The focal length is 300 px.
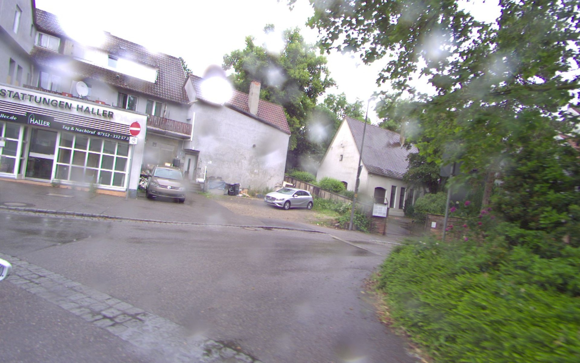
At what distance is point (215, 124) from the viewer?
25470 mm

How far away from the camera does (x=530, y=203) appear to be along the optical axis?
4239mm

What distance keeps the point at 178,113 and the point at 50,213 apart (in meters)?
18.7

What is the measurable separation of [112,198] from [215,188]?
1071 cm

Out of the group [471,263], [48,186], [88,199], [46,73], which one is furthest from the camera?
[46,73]

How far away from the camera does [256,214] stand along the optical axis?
1673 cm

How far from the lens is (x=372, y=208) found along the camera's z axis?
64.2 feet

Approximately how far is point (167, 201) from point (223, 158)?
435 inches

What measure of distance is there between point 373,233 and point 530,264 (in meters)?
16.5

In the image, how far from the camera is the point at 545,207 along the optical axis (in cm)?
401

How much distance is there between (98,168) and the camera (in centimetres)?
1341

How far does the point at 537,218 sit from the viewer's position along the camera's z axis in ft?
13.4

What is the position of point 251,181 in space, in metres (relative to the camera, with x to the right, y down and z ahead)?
(-3.70, -0.68, 27.40)

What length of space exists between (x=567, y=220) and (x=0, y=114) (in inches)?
674

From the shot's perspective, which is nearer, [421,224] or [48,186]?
[48,186]

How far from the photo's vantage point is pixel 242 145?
26.8 meters

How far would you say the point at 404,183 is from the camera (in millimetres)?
31614

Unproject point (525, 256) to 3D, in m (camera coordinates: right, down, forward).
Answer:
(2.75, 0.76, 3.50)

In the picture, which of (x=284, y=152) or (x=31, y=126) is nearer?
(x=31, y=126)

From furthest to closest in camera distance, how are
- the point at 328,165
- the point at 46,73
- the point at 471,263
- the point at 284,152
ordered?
the point at 328,165
the point at 284,152
the point at 46,73
the point at 471,263

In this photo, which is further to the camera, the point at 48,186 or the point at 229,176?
the point at 229,176

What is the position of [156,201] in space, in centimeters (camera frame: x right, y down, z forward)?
(-660, 58, 1456)

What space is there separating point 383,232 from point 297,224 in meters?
7.04
